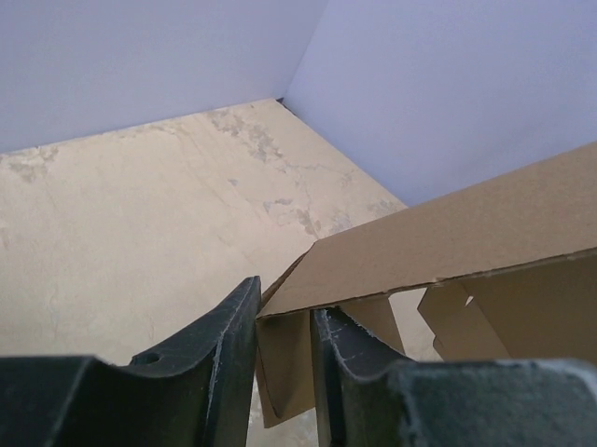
**Question:** For this image, is the surface at <129, 266> less than 30 centimetres away from the camera?
**Answer:** Nope.

**Question:** camera to the surface at <559, 143> distance pls
Reply in plain English.
**Answer:** The surface at <559, 143> sits 68 centimetres from the camera.

**Question:** Hey, which is nearer the camera, the surface at <279, 331> or the surface at <480, 160>? Reply in plain English.
**Answer:** Between the surface at <279, 331> and the surface at <480, 160>, the one closer to the camera is the surface at <279, 331>.

**Question:** What is the distance between the surface at <129, 266> and the surface at <480, 160>, measured point to point? Reply in plain English.
**Answer:** The surface at <129, 266> and the surface at <480, 160> sit about 69 centimetres from each other.

